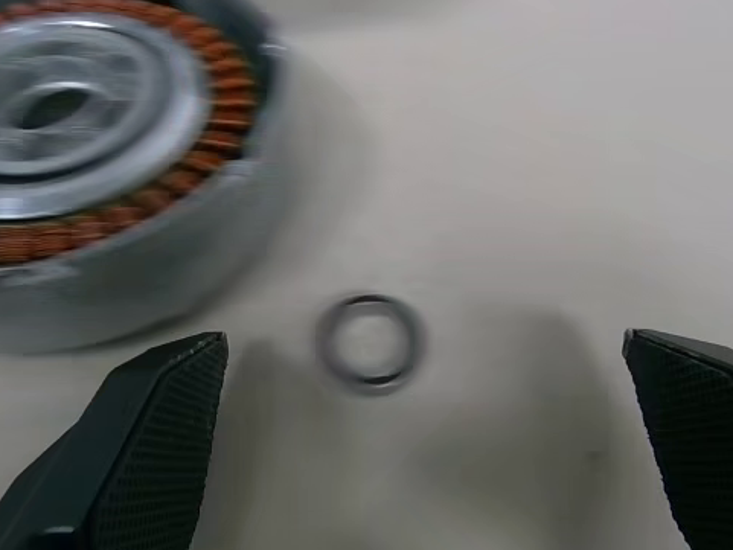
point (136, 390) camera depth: 71mm.
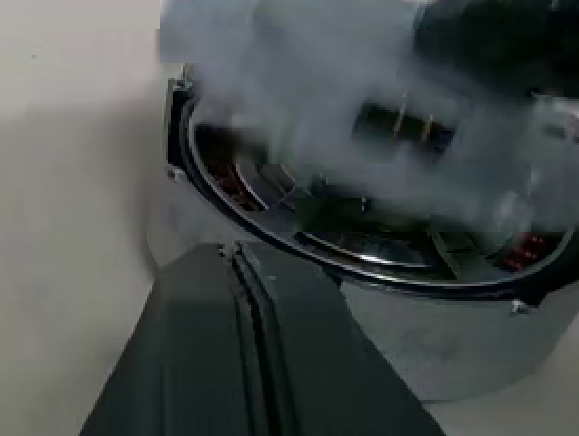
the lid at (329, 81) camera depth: 153mm.
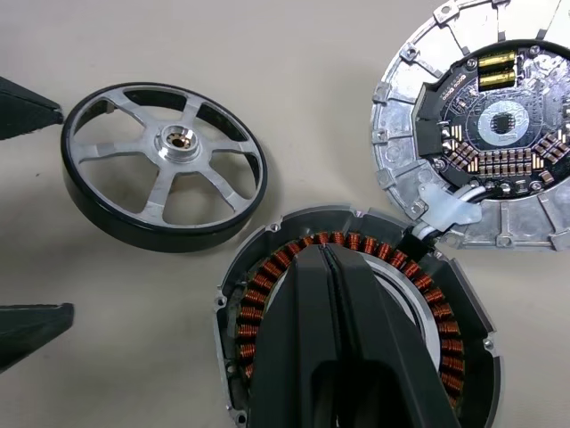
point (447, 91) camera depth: 130mm.
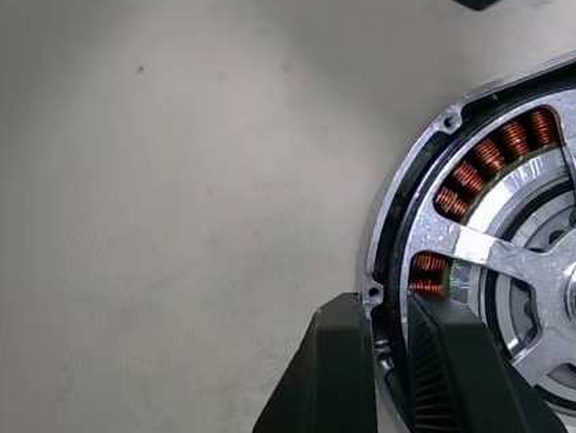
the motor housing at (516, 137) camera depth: 110mm.
